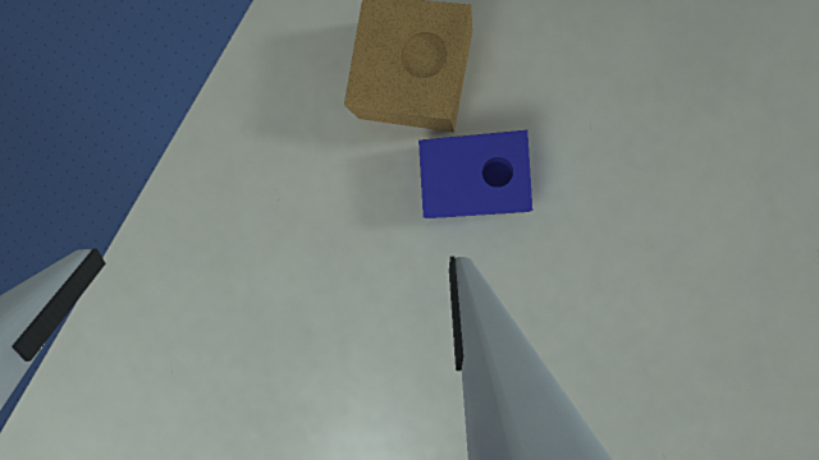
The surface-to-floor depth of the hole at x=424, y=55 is 0.004 m.
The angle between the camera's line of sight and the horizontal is 81 deg.
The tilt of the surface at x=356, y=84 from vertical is 90 deg.
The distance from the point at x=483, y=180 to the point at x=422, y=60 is 0.091 m.
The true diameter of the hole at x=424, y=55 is 0.031 m.
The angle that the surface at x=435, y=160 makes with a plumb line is 90 deg.
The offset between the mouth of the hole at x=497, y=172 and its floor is 0.021 m.
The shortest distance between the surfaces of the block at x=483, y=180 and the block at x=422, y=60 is 0.008 m.
